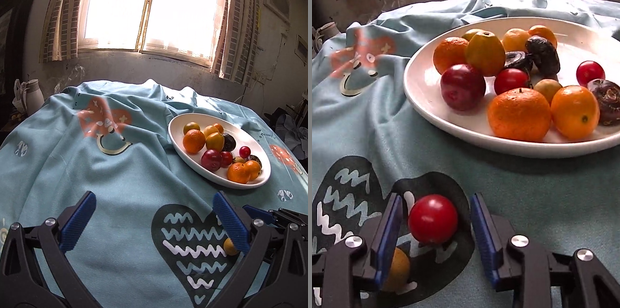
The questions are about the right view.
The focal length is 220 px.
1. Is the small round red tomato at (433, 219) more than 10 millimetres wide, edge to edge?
yes
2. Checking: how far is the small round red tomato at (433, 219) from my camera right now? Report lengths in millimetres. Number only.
115
